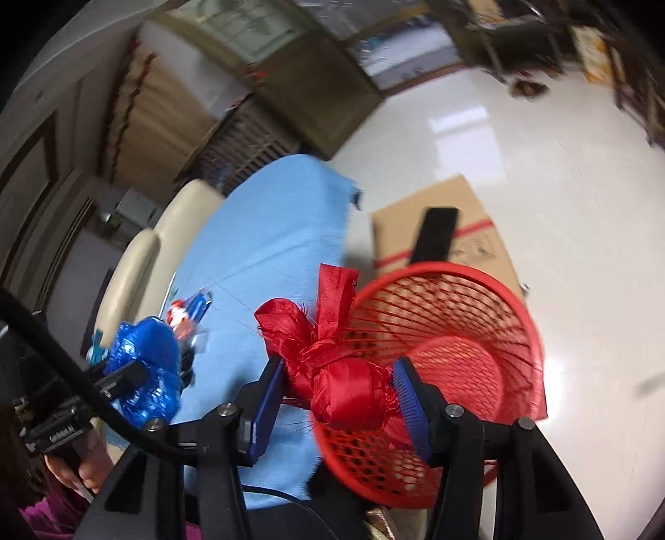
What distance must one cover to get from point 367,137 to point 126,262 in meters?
1.771

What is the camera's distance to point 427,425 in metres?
0.069

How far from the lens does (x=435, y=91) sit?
56.06 inches

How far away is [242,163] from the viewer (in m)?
2.181

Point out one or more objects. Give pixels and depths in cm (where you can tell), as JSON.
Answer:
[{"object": "knotted red bag", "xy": [333, 374], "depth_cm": 10.6}, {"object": "red basket", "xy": [478, 332]}]

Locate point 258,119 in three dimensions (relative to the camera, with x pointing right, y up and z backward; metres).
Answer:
(-0.653, 1.451, -1.712)

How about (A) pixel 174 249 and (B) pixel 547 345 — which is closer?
(B) pixel 547 345

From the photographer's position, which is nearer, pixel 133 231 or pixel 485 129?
pixel 485 129

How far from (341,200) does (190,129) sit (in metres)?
3.384

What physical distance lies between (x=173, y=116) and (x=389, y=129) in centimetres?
271.3

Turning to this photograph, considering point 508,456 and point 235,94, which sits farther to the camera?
point 235,94

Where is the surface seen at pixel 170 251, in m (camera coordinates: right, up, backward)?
(-0.715, 0.180, -0.923)

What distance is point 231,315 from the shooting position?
32.4 centimetres

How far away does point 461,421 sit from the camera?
0.066 m

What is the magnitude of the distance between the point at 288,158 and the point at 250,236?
0.746ft

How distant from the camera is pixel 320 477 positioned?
0.212m

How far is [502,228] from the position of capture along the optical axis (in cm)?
74.7

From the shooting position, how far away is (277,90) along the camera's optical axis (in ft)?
4.647
